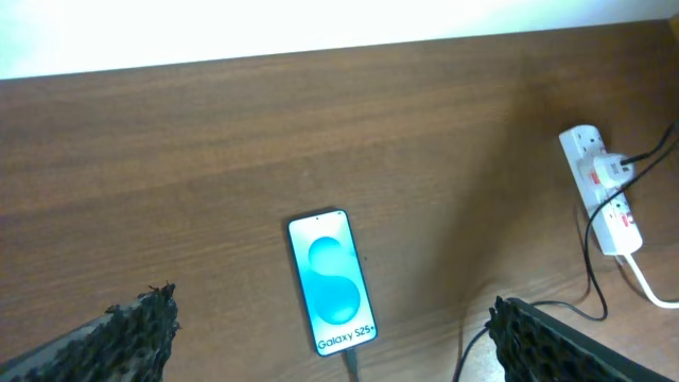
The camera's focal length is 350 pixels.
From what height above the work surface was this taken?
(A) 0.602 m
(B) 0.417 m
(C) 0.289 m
(B)
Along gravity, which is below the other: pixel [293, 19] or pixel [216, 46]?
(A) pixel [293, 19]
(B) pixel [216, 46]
(B)
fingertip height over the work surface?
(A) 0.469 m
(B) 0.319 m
(B)
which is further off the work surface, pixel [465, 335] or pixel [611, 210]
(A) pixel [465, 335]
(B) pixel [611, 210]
(B)
